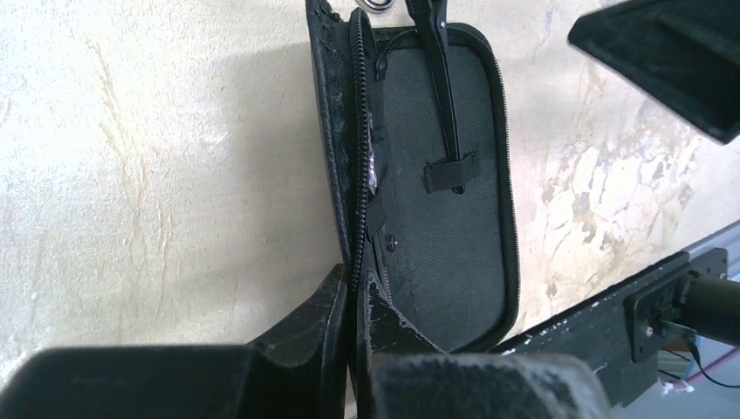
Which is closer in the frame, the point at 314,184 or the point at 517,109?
the point at 314,184

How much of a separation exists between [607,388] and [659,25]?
33.2 cm

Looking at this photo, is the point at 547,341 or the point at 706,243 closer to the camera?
the point at 547,341

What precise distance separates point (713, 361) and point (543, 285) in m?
0.26

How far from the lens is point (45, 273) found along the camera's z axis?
0.15 m

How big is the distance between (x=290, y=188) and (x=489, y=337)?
16.7 centimetres

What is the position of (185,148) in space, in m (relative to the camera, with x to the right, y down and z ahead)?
(-0.086, -0.029, 0.168)

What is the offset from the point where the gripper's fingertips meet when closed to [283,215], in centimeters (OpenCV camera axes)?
(-4.0, -2.3, 4.5)

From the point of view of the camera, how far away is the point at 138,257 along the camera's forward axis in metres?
0.16

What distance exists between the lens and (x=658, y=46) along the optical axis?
0.15 m

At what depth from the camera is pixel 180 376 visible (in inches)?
1.24

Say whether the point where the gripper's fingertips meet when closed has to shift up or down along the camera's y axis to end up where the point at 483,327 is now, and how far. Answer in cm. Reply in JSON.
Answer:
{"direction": "down", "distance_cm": 5.3}

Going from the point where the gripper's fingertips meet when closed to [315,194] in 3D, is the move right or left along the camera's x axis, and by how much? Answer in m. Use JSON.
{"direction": "left", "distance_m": 0.024}

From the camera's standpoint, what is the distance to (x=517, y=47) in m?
0.26

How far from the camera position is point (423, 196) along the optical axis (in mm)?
219

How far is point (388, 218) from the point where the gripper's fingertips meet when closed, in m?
0.07

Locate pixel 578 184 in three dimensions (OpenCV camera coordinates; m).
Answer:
(0.169, -0.023, 0.310)

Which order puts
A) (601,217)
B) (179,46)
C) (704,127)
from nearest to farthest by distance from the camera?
(704,127) → (179,46) → (601,217)

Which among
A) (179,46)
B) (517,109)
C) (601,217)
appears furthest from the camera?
(601,217)

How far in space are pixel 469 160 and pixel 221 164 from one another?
13.9 cm

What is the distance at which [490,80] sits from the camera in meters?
0.23

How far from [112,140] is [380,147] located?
12.1 centimetres

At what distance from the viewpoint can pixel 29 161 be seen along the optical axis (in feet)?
0.47

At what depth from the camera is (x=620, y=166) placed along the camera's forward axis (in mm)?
338

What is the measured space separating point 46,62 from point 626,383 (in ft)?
1.63

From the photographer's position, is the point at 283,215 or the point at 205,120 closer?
the point at 205,120

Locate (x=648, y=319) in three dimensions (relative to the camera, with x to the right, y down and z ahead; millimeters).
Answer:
(270, 106, 367)
